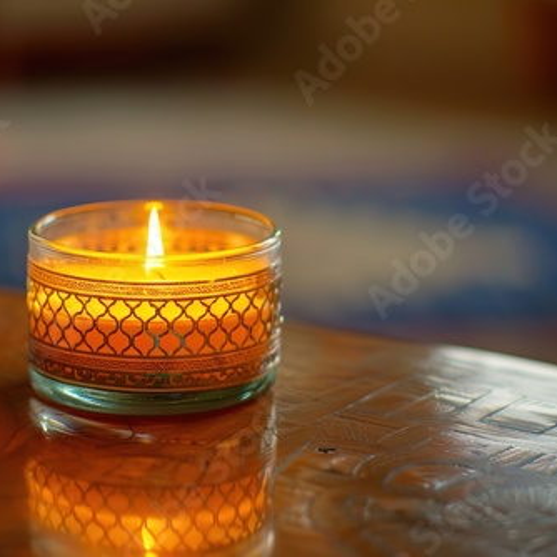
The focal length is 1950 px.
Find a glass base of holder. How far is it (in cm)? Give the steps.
Pixel: (147, 397)
Edge pixels: (32, 387), (262, 392)
Size in pixels = √((262 - 32)² + (392 - 387)²) = 230 px
True size ≈ 6.8 cm
Depth = focal length · true size / size in pixels = 1950 · 6.8 / 230 = 57.7 cm
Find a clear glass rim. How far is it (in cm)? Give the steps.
Pixel: (139, 259)
Edge pixels: (29, 232), (279, 235)
Size in pixels = √((279 - 29)² + (235 - 232)²) = 250 px
True size ≈ 7.5 cm
Depth = focal length · true size / size in pixels = 1950 · 7.5 / 250 = 58.5 cm
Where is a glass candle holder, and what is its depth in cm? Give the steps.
Pixel: (154, 307)
Edge pixels: (30, 311), (277, 301)
Size in pixels = √((277 - 30)² + (311 - 301)²) = 247 px
True size ≈ 7.3 cm
Depth = focal length · true size / size in pixels = 1950 · 7.3 / 247 = 57.6 cm
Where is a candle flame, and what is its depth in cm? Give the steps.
Pixel: (154, 240)
Edge pixels: (154, 267), (155, 205)
Size in pixels = √((155 - 154)² + (267 - 205)²) = 62 px
True size ≈ 1.9 cm
Depth = focal length · true size / size in pixels = 1950 · 1.9 / 62 = 59.8 cm
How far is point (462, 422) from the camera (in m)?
0.58
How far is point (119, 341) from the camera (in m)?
0.57
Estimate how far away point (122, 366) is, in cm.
57.1
